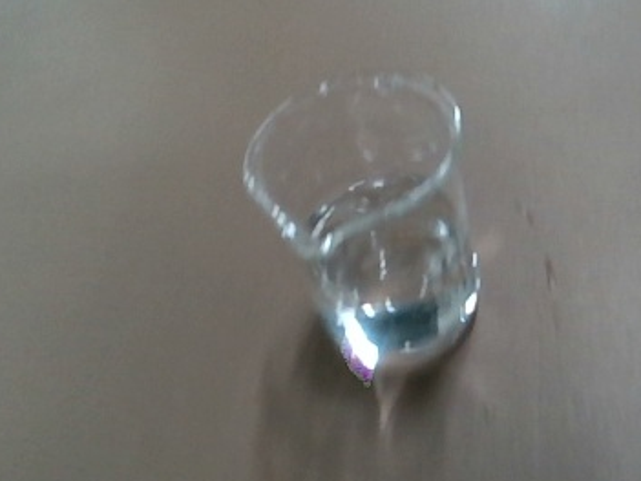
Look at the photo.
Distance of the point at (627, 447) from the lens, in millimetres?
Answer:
The camera sees the point at (627, 447) at a depth of 153 millimetres.
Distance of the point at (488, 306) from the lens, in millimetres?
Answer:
The camera sees the point at (488, 306) at a depth of 186 millimetres.
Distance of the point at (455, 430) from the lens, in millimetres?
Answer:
The camera sees the point at (455, 430) at a depth of 167 millimetres.
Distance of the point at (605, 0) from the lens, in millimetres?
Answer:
The camera sees the point at (605, 0) at a depth of 255 millimetres.
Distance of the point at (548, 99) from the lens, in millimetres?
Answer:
The camera sees the point at (548, 99) at a depth of 230 millimetres.
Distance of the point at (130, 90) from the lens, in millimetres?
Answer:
The camera sees the point at (130, 90) at a depth of 302 millimetres.
